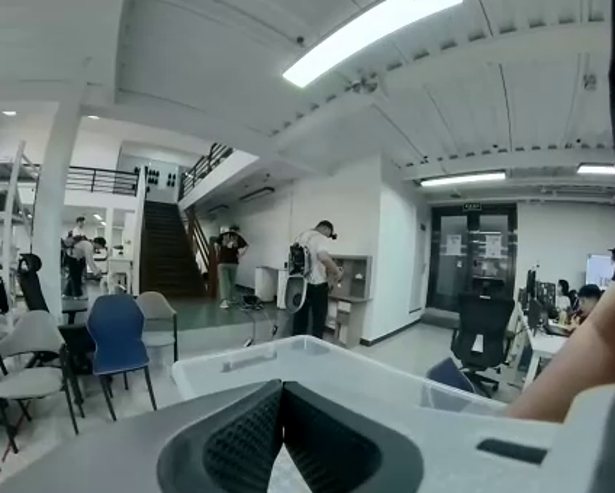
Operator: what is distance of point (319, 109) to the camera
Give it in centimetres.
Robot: 223.0 cm
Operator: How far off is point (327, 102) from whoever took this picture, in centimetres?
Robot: 214.5 cm
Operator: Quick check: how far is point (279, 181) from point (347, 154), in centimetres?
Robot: 172.0 cm
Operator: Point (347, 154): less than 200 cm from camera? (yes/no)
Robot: no
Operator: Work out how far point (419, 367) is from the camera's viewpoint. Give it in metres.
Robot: 2.290 m
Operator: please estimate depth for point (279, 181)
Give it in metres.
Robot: 4.527 m
